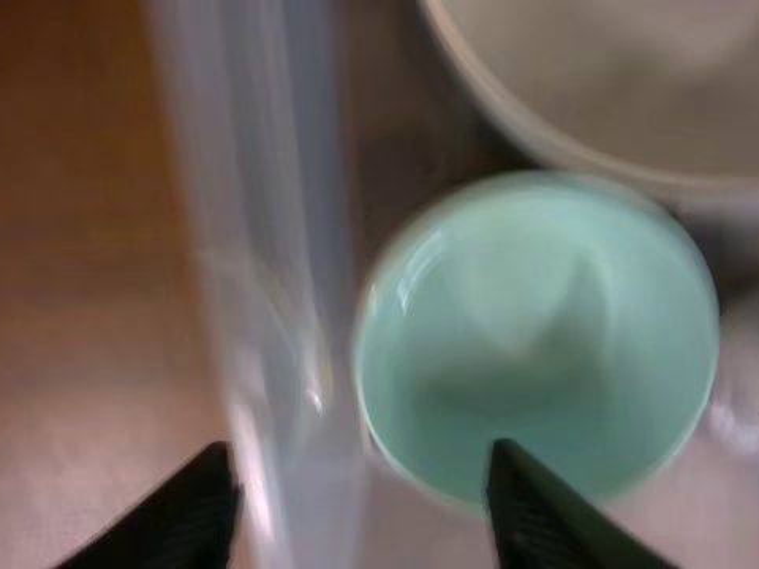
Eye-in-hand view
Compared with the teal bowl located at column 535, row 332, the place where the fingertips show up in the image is lower.
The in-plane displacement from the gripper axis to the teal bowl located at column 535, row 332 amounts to 7.2 centimeters to the right and 4.1 centimeters down.
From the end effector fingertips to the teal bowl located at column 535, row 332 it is 14.2 centimeters.
